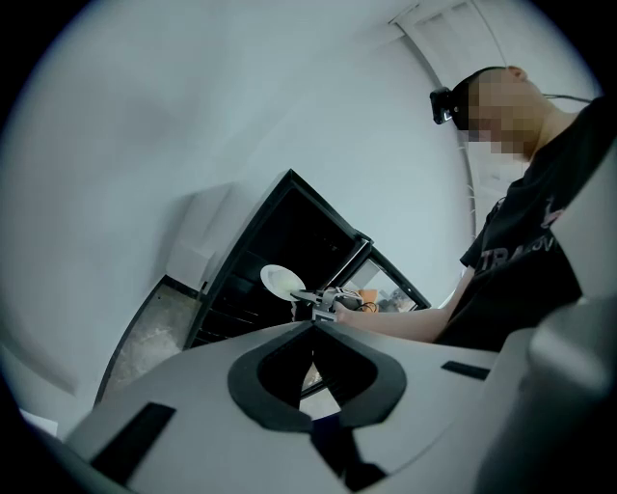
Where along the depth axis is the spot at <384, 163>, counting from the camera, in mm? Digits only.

955

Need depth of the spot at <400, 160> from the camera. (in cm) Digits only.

98.3

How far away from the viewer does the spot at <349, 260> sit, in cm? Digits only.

51.6

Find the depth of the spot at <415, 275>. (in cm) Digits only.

169.0

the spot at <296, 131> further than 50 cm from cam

Yes

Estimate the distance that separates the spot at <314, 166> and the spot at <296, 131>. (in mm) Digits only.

234

